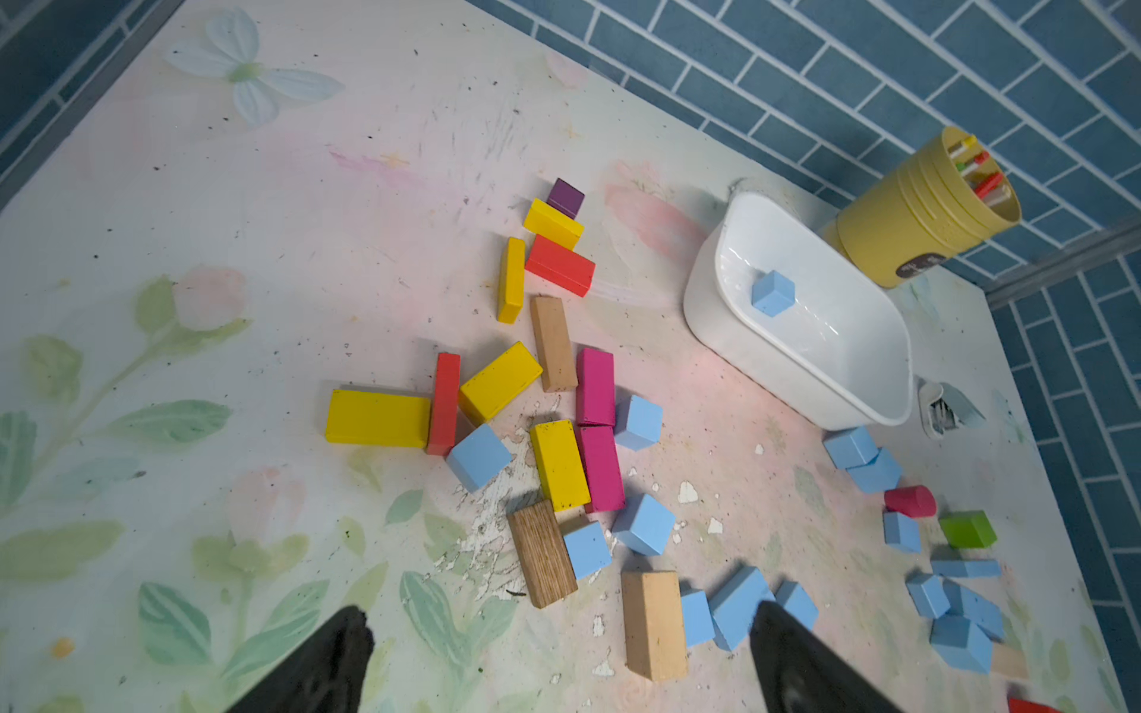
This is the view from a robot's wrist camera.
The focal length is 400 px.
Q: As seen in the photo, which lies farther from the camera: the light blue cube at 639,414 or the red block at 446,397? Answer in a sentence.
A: Between the red block at 446,397 and the light blue cube at 639,414, the one that lies farther from the camera is the light blue cube.
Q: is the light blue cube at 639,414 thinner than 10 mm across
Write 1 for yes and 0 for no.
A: 0
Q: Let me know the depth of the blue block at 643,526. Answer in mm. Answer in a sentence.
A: From the lens, the blue block at 643,526 is about 279 mm away.
